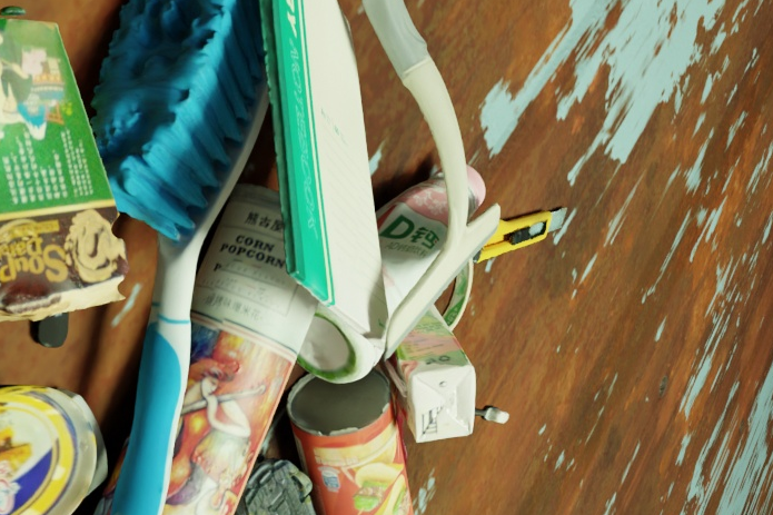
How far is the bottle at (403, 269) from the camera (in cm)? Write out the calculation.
Edge pixels: (470, 168), (334, 382)
Physical size ≈ 16.9 cm
Size in pixels = √((470 − 334)² + (382 − 168)²) = 254 px
Focal length ≈ 1020 px
Distance = focal length × physical size / size in pixels = 1020 × 16.9 / 254 = 67.9 cm
